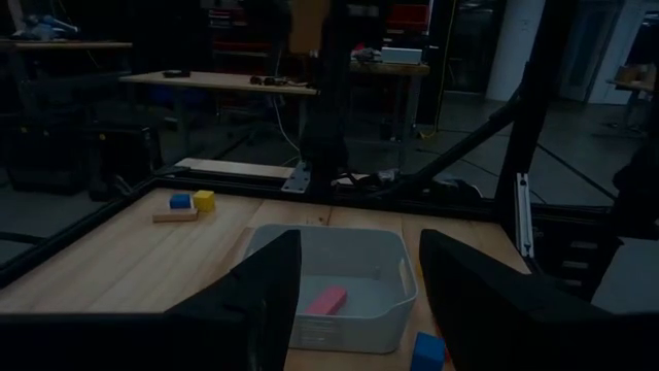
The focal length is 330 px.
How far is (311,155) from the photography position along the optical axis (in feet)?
2.19

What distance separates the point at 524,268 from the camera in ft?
1.73

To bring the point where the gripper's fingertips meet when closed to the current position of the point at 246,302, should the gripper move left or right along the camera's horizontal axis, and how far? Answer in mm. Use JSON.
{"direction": "left", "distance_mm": 26}

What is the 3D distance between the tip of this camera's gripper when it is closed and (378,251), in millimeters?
357

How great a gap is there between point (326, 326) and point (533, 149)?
1.600 feet

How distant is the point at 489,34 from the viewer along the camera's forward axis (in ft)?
14.79

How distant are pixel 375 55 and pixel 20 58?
115.98 inches

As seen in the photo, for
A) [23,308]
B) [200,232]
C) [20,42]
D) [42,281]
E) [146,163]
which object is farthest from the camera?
[20,42]

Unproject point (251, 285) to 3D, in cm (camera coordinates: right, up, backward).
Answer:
(-1.6, -2.0, -6.8)

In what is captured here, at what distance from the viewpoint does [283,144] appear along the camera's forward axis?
341.8 centimetres

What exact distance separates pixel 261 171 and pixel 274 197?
14.0cm

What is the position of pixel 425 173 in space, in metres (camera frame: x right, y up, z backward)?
(0.186, 0.029, -0.659)

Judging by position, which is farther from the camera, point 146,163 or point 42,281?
point 146,163

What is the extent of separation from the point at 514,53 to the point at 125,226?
5187 millimetres

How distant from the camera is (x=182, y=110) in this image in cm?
321.7

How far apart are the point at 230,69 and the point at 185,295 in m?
3.52

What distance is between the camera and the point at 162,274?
47.0 cm

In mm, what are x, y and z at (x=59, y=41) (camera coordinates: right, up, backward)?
(-2472, 1330, -2992)

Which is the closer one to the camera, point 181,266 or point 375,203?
point 181,266

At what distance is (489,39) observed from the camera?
4530mm

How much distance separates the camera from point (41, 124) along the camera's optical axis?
2374 mm

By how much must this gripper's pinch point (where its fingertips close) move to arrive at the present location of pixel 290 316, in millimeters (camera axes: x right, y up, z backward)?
(-21, -16, 18)

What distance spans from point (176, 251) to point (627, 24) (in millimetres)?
6309

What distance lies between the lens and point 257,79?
117.04 inches

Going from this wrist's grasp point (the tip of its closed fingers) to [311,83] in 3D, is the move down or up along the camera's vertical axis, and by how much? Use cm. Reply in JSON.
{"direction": "up", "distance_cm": 90.2}

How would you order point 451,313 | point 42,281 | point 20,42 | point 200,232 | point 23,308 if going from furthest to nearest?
1. point 20,42
2. point 200,232
3. point 42,281
4. point 23,308
5. point 451,313

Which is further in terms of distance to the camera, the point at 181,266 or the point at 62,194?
the point at 62,194
